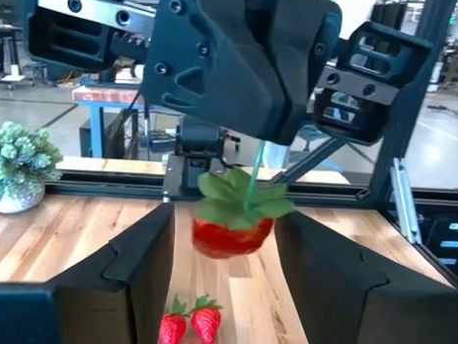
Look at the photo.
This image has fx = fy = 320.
Query: Find how much the red strawberry near (231, 234) is above or below the end effector axis, per the wrist camera. Use centimeters. Leave out the unit. Use signs: + is down.
Result: 0.4
